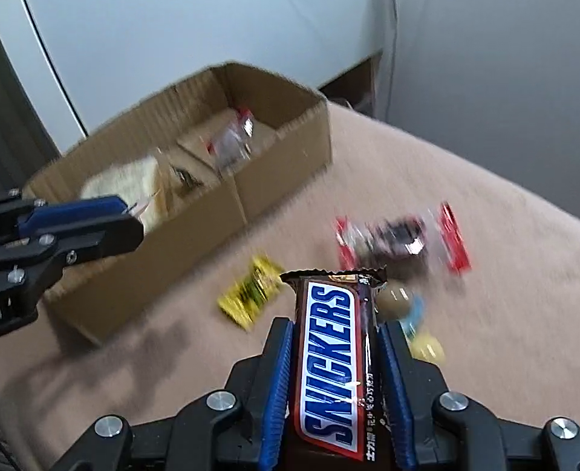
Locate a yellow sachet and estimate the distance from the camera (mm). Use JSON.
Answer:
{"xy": [251, 290], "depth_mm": 250}

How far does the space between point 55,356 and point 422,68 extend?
2.622 ft

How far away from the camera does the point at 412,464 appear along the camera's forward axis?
6.4 cm

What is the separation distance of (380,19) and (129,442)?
81.8 cm

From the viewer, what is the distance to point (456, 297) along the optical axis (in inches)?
9.00

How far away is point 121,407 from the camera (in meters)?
0.215

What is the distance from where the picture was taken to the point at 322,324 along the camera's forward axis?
4.46 inches

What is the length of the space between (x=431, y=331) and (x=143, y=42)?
1.428ft

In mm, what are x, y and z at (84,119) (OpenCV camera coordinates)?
(-250, -137, 383)

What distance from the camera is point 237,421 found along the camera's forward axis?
7.7 cm

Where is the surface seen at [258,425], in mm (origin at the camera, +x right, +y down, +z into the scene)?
(-8, 42, 74)

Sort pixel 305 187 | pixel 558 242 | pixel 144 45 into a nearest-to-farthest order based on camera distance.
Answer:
pixel 558 242 < pixel 305 187 < pixel 144 45

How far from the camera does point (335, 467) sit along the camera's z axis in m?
0.086

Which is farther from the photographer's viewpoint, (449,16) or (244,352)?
(449,16)

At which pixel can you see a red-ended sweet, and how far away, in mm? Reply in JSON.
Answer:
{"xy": [403, 236], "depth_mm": 234}

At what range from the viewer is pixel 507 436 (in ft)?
0.211

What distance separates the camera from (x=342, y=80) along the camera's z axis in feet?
2.702

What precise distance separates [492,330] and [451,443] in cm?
17.3

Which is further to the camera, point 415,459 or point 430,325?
point 430,325
